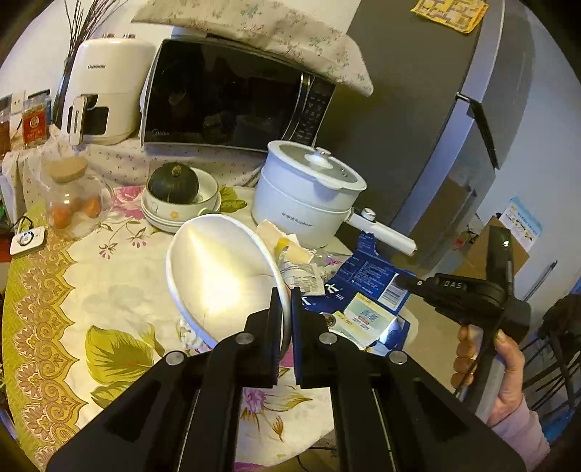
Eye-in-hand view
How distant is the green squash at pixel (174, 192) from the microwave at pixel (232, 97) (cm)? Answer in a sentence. That's roughly 24.5 centimeters.
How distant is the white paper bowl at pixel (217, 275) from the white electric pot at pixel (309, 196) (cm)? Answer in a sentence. That's roughly 28.6 centimeters.
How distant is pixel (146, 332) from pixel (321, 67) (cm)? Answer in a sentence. That's roughly 61.9 centimeters.
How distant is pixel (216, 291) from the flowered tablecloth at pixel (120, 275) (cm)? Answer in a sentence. That's roughly 24.7 centimeters.
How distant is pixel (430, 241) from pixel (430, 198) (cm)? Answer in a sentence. That's roughly 31.1 centimeters.
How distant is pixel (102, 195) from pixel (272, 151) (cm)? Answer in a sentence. That's roughly 37.1 centimeters.
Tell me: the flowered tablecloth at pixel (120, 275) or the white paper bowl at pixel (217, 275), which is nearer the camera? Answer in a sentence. The closer one is the white paper bowl.
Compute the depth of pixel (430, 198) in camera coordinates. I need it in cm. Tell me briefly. 47.3 centimeters.
